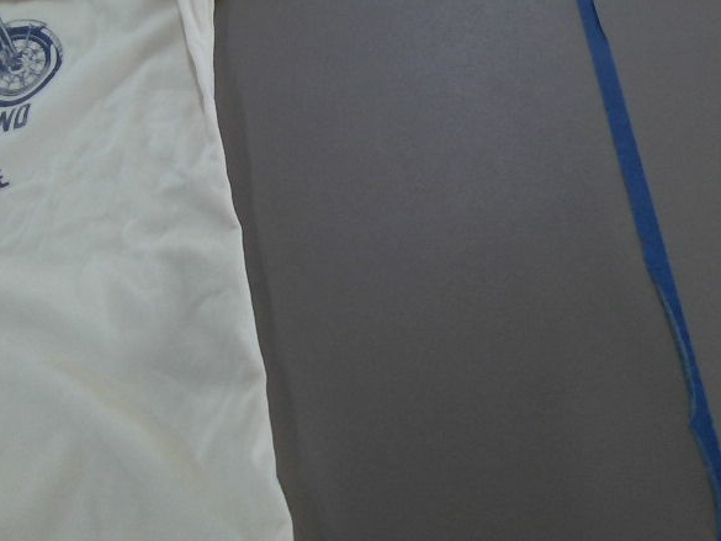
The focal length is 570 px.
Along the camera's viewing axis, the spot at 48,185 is 28.3 cm out.
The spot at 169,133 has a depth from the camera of 28.5 cm.
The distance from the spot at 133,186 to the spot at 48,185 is 4.5 cm.
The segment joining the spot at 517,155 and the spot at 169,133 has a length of 17.0 cm.
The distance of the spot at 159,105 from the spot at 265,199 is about 7.9 cm.
